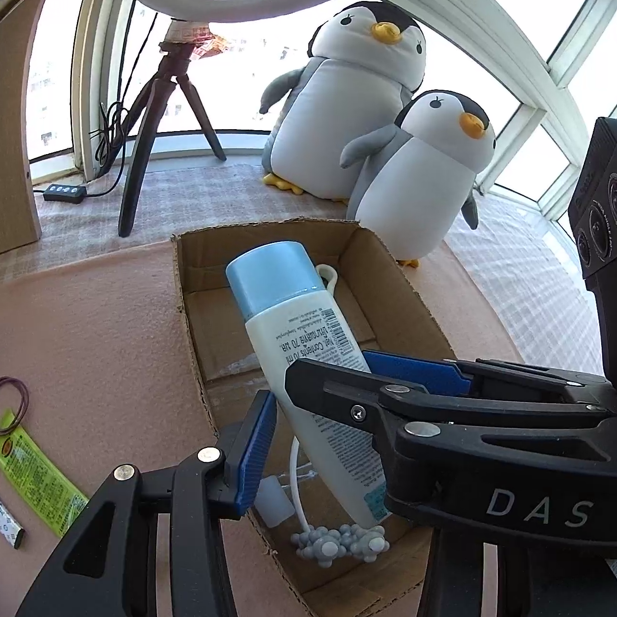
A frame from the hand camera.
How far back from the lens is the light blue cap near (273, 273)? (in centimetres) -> Close to 12.5 cm.
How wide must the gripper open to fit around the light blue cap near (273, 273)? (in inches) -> Something like 1.5 in.
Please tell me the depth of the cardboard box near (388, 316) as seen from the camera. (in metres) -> Estimated at 0.253 m.
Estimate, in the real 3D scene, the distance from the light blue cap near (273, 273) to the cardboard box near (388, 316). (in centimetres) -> roughly 15.0 cm
